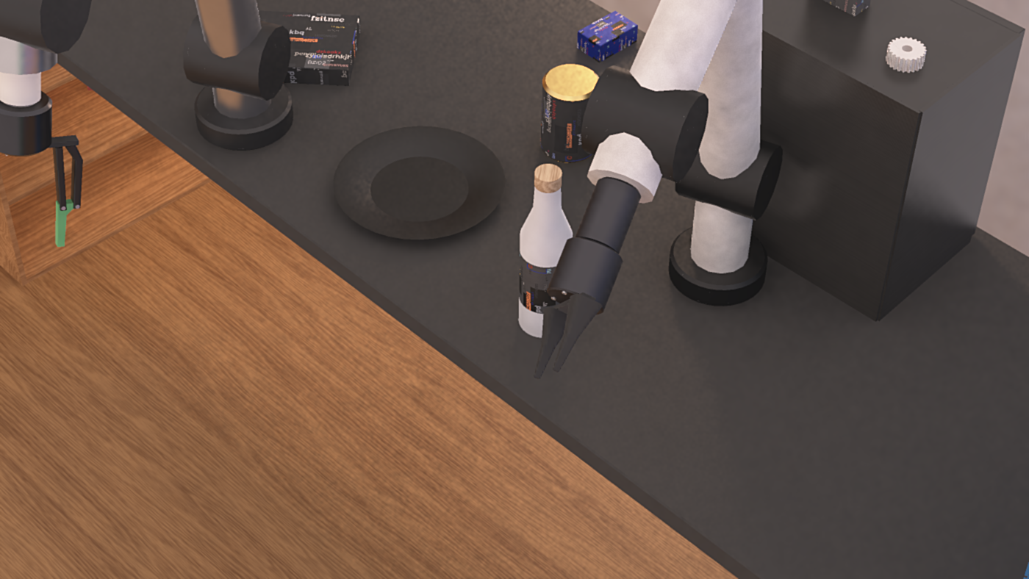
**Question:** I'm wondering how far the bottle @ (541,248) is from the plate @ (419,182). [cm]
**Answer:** 34 cm

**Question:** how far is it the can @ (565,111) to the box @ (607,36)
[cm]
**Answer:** 25 cm

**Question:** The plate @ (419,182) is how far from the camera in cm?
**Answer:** 239 cm

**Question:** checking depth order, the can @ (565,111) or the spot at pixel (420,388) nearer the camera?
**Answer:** the can @ (565,111)

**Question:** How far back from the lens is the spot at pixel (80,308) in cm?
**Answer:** 330 cm

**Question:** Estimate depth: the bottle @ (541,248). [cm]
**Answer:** 210 cm

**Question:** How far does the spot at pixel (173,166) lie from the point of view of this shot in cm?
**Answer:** 356 cm

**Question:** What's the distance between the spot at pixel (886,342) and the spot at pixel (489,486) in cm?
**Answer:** 98 cm

